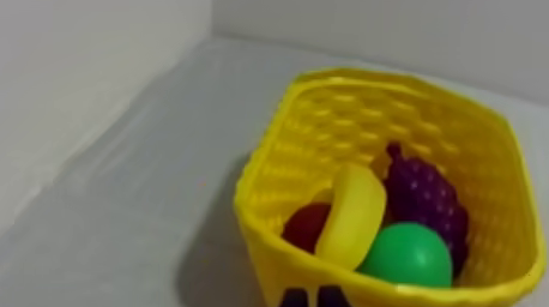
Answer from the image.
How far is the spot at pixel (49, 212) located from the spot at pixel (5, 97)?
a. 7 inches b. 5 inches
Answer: b.
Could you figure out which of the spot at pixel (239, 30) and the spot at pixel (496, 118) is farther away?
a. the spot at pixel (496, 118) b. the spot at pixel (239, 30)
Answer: b.
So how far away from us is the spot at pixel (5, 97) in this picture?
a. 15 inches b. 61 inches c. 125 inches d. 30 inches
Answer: a.
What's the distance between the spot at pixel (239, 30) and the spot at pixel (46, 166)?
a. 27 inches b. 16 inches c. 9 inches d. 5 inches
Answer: b.
